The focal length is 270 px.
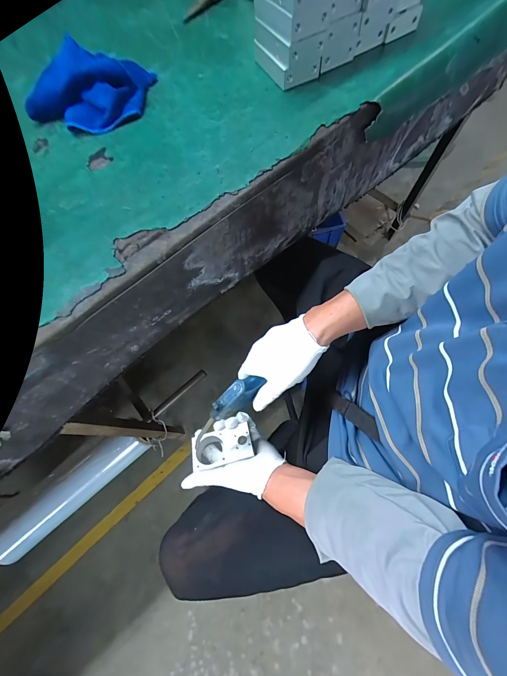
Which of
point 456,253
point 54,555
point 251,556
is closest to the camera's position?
point 456,253

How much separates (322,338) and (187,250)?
19.8 centimetres

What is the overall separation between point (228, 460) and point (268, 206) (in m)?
0.387

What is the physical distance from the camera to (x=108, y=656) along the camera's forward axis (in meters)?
0.707

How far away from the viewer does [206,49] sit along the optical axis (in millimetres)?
423

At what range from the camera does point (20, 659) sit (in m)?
0.706

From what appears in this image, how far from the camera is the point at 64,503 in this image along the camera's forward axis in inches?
27.26

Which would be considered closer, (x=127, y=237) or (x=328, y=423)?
(x=127, y=237)

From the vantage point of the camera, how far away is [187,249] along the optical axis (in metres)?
0.332

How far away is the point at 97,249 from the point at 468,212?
417mm

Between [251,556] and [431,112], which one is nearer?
[251,556]

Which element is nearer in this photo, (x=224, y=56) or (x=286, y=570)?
(x=286, y=570)

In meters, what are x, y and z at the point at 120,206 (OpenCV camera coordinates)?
(-0.168, -0.166, 0.338)

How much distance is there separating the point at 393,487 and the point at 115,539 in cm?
88.9

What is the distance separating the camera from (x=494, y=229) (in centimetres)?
26.2

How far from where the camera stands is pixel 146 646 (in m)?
0.723

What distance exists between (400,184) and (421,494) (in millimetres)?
1323

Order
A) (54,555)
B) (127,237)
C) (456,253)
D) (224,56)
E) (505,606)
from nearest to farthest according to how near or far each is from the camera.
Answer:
1. (505,606)
2. (456,253)
3. (127,237)
4. (224,56)
5. (54,555)

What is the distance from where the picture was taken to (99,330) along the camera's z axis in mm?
324

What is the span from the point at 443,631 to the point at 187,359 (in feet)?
3.003

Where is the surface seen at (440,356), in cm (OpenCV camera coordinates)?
(18.4, 1.8, 26.3)

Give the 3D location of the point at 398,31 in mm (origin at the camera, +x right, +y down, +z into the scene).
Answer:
(221, -466, 406)

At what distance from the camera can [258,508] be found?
0.387 m
